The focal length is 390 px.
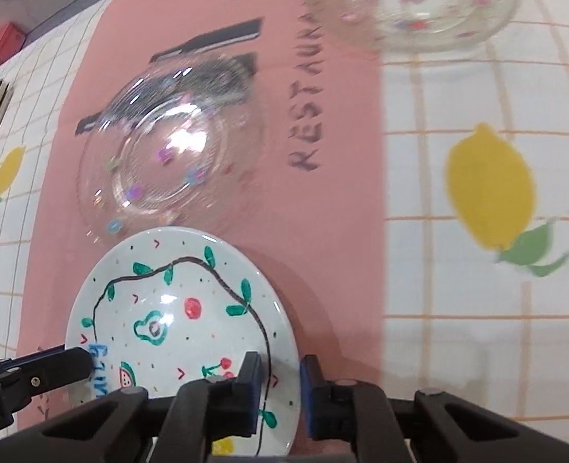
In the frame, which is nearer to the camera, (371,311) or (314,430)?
(314,430)

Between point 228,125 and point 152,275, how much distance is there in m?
0.112

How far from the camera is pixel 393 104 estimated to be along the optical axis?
0.691 feet

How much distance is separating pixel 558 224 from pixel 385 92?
0.121m

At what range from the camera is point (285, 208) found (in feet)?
0.710

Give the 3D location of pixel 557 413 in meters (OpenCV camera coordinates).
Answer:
(0.132, 0.083, 0.138)

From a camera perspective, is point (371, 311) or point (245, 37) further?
point (245, 37)

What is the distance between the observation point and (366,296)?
0.188m

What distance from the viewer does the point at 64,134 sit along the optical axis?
0.321 metres

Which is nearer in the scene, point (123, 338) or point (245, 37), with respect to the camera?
point (123, 338)

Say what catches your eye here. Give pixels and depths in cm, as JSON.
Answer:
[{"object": "pink placemat", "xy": [330, 243], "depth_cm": 20.2}]

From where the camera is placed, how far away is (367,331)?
0.183m

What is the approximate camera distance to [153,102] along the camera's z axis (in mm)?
275

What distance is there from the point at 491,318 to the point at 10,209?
0.422 metres

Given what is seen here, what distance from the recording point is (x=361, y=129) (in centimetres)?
21.3

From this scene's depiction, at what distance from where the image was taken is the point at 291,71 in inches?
9.49

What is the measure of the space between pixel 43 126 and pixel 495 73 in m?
0.403

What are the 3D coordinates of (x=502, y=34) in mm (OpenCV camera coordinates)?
(137, -130, 198)
